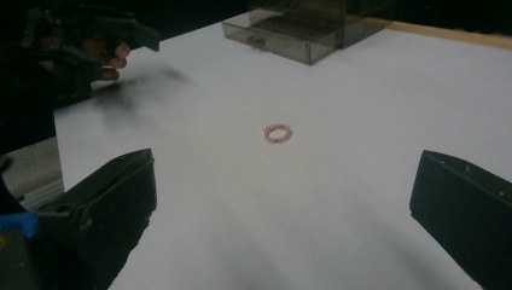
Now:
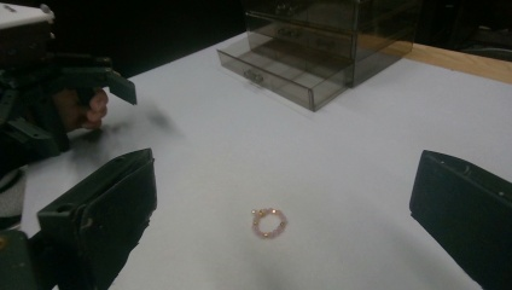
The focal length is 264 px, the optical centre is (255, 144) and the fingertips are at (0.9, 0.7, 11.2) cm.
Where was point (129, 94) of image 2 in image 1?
[153, 41]
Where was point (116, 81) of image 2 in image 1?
[141, 29]
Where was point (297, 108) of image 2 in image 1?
[295, 63]
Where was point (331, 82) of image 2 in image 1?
[323, 45]
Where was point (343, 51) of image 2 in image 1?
[334, 16]
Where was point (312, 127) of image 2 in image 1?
[309, 76]
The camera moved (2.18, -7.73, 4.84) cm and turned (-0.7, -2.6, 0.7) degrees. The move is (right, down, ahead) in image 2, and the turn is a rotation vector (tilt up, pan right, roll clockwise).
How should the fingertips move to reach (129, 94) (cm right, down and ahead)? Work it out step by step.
Match in image 1: (153, 41)
Lens distortion: small
Without the rotation = (153, 41) rotated by (0.7, 2.6, -0.7) degrees = (165, 40)
Disparity in y = 40 - 94 = -54 px
Pixels from centre = 40 - 144 = -104 px
Depth = (focal length * move down - pixels from centre * move ahead) / disparity = (264 * (-7.73) - (-104) * 4.84) / (-54) = (-2040.72 - (-503.36)) / (-54) = -1537.36 / (-54) = 28.5 cm
Right of the camera = (x - centre x) * depth / focal length = (129 - 255) * 28.5 / 264 = -13.6 cm
Down from the camera = (y - centre y) * depth / focal length = (94 - 144) * 28.5 / 264 = -5.4 cm
Offset = (right, down, depth) - fingertips = (-13.6, -5.4, 28.5) - (0.9, 0.7, 11.2) = (-14.5, -6.1, 17.3) cm
Is that point where the fingertips would close? no
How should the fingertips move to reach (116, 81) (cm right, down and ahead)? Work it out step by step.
Match in image 1: (141, 29)
Lens distortion: small
Without the rotation = (141, 29) rotated by (0.7, 2.6, -0.7) degrees = (153, 29)
Disparity in y = 29 - 81 = -52 px
Pixels from centre = 29 - 144 = -115 px
Depth = (focal length * move down - pixels from centre * move ahead) / disparity = (264 * (-7.73) - (-115) * 4.84) / (-52) = (-2040.72 - (-556.6)) / (-52) = -1484.12 / (-52) = 28.5 cm
Right of the camera ~ -15.2 cm
Down from the camera ~ -6.9 cm
Offset = (right, down, depth) - fingertips = (-15.2, -6.9, 28.5) - (0.9, 0.7, 11.2) = (-16.1, -7.6, 17.3) cm
Is that point where the fingertips would close? no
